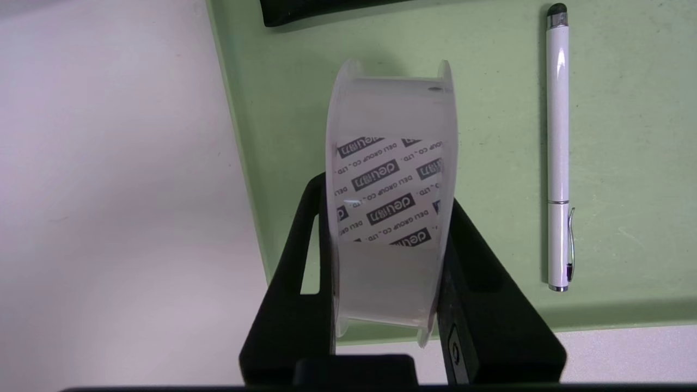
The spot at pixel (43, 219) to the white spool @ (389, 196), how far?
25.3 cm.
How much distance lies between the spot at pixel (121, 96) and the spot at pixel (109, 159), point to point?
4.1 cm.
Has the spot at pixel (571, 291) got more than 40 cm of space between it and the camera?
Nope.
closer one? the spot at pixel (43, 219) / the spot at pixel (430, 156)
The spot at pixel (430, 156).
